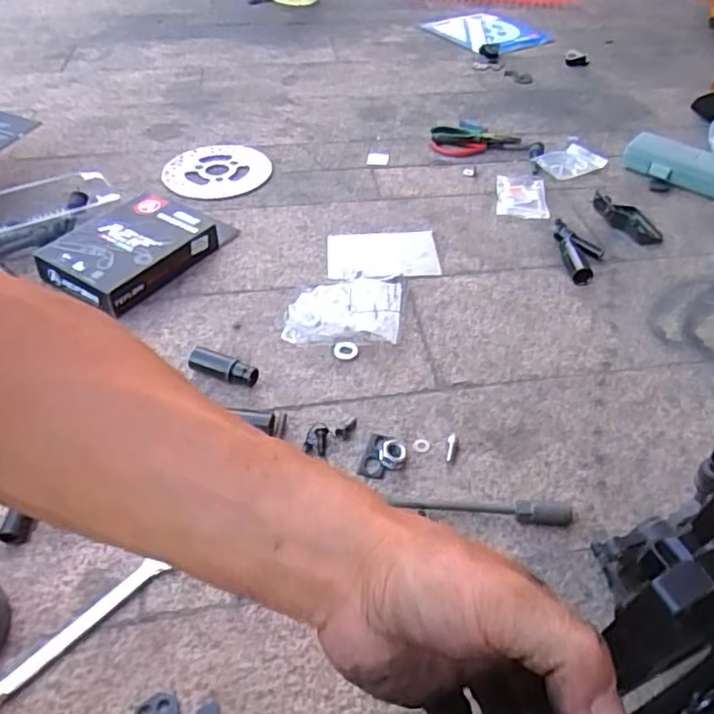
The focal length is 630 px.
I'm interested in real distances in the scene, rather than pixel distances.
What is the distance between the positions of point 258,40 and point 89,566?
4.196 ft

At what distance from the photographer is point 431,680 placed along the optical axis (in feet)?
0.88

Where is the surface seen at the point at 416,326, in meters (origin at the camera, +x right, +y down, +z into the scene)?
(0.072, -0.038, 0.759)

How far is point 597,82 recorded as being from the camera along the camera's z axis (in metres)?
1.28

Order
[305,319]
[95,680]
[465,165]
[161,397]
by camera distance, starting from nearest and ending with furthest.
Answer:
1. [161,397]
2. [95,680]
3. [305,319]
4. [465,165]

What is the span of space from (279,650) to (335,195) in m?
0.66

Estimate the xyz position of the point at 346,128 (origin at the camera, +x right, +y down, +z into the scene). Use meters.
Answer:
(-0.019, -0.411, 1.106)

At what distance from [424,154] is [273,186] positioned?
27.5cm

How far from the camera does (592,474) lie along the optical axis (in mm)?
620

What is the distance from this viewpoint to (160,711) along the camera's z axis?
1.587 feet

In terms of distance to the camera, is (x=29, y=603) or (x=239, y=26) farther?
(x=239, y=26)

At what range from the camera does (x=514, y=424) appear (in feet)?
2.16

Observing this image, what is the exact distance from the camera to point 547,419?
664mm

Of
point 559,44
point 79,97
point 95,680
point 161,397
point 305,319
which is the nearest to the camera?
point 161,397

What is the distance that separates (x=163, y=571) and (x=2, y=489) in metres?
0.30

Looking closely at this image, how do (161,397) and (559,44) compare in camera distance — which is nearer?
(161,397)

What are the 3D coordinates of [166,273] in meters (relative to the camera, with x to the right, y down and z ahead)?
(-0.240, -0.106, 0.804)

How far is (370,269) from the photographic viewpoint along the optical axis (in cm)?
82.7

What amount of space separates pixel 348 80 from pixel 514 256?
632mm

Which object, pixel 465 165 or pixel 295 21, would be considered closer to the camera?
pixel 465 165

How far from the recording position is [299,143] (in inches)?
42.16

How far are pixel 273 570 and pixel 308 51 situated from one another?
1341 millimetres

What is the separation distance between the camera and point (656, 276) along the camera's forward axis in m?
0.83
